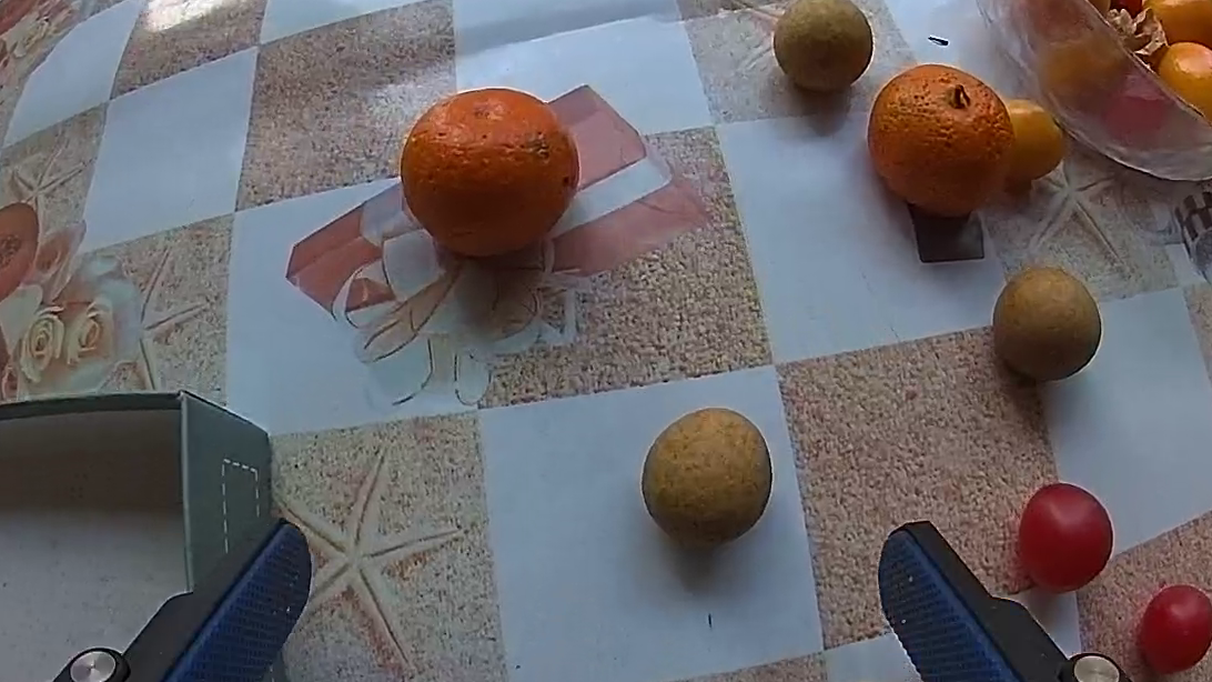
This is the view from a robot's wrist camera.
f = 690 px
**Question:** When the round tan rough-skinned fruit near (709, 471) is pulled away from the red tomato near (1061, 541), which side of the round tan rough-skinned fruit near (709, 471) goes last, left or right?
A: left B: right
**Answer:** B

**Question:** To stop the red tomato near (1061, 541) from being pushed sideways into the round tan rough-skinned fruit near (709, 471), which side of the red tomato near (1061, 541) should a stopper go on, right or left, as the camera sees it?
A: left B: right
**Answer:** A

